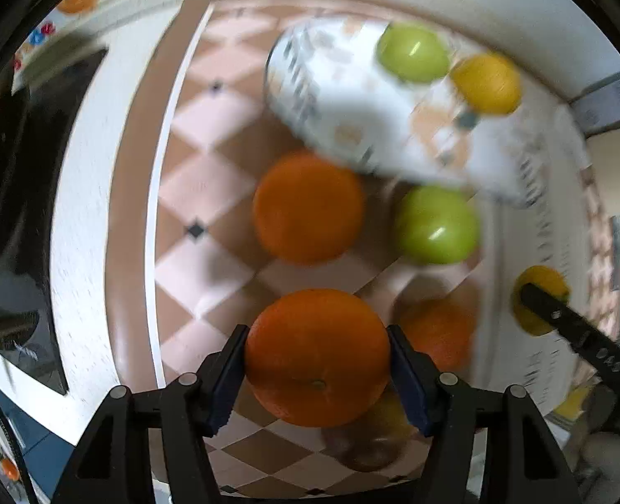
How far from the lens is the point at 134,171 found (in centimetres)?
15.2

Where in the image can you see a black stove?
(20, 145)

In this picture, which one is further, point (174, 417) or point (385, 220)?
point (385, 220)

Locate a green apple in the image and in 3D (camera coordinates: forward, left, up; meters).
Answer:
(412,52), at (0.133, -0.073, 0.148)

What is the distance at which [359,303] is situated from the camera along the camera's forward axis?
0.104 meters

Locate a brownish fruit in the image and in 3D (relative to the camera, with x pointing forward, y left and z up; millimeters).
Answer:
(368,441), at (106, -31, -101)

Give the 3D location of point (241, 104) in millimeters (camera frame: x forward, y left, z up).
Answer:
(162, 51, 110)

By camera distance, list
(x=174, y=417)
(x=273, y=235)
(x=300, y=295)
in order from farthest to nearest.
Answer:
(x=273, y=235) > (x=300, y=295) > (x=174, y=417)

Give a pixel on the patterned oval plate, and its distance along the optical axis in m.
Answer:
[356,117], 0.160 m

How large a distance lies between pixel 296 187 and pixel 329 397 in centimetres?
9.5

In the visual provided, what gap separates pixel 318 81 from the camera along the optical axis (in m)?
0.159

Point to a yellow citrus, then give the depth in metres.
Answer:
(486, 84), 0.132 metres

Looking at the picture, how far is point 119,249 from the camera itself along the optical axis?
148 mm

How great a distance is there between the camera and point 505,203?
0.591 feet

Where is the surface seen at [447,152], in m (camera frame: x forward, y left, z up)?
(0.165, -0.105, 0.078)

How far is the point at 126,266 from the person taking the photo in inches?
5.84

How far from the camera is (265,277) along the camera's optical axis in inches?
6.21

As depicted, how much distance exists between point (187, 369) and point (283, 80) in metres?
0.218

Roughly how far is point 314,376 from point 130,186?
17.9 cm

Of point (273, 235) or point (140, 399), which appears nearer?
point (140, 399)

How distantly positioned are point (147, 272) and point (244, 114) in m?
0.131

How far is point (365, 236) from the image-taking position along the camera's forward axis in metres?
0.165
